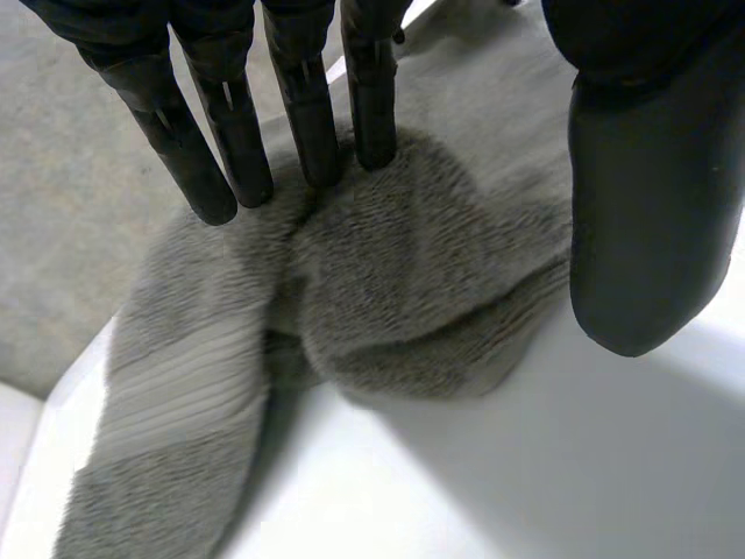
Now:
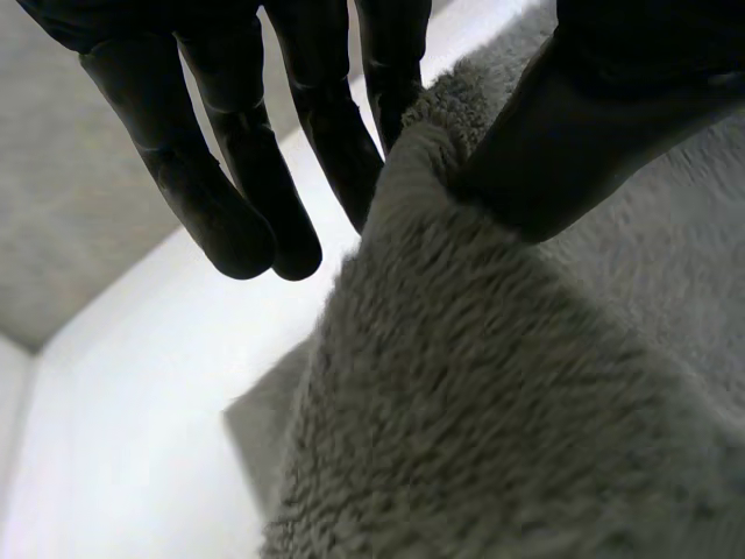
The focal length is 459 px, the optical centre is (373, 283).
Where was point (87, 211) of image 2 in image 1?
[68, 263]
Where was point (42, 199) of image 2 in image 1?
[25, 259]
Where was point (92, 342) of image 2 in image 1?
[79, 384]
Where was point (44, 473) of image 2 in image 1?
[26, 509]
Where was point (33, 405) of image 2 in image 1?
[32, 446]
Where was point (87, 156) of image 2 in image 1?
[59, 214]
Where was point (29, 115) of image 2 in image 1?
[1, 187]
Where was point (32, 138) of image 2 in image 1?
[6, 206]
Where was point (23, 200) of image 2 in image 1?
[9, 263]
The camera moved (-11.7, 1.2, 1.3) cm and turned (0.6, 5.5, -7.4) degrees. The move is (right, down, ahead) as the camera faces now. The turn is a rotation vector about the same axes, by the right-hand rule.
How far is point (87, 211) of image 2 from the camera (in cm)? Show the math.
Same point in image 1: (68, 263)
Lens distortion: small
With the camera's turn undone = (68, 263) rotated by (-0.6, -5.5, 7.4) degrees = (6, 222)
Disparity in x = 6 − 87 = -81 px
Pixels from centre = 6 − 373 = -367 px
Depth = (focal length × move right − pixels from centre × move ahead) / disparity = (459 × (-11.7) − (-367) × 1.3) / (-81) = (-5370.3 − (-477.1)) / (-81) = -4893.2 / (-81) = 60.4 cm
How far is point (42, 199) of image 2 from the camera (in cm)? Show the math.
Same point in image 1: (25, 259)
Lens distortion: small
With the camera's turn undone = (25, 259) rotated by (-0.6, -5.5, 7.4) degrees = (-43, 211)
Disparity in x = -43 − 42 = -85 px
Pixels from centre = -43 − 373 = -416 px
Depth = (focal length × move right − pixels from centre × move ahead) / disparity = (459 × (-11.7) − (-416) × 1.3) / (-85) = (-5370.3 − (-540.8)) / (-85) = -4829.5 / (-85) = 56.8 cm
